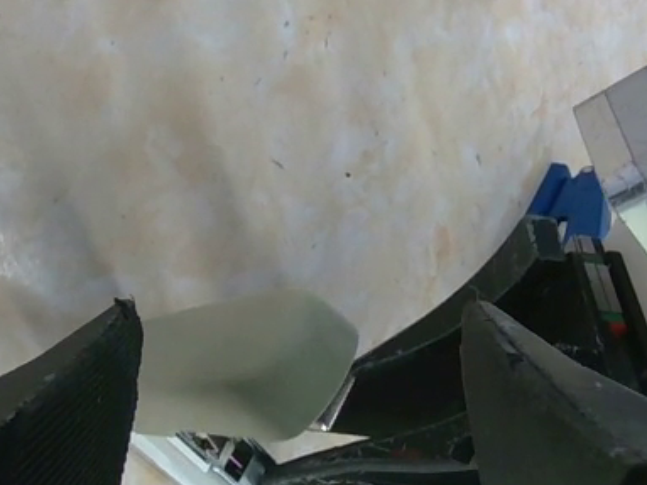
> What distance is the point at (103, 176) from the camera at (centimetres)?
23.2 centimetres
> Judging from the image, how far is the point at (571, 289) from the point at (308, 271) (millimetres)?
120 millimetres
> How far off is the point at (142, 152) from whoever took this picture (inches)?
9.6 inches
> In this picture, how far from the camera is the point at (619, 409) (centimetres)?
9.3 centimetres
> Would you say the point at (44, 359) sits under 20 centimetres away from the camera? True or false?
True
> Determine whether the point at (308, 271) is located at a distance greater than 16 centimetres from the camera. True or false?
True
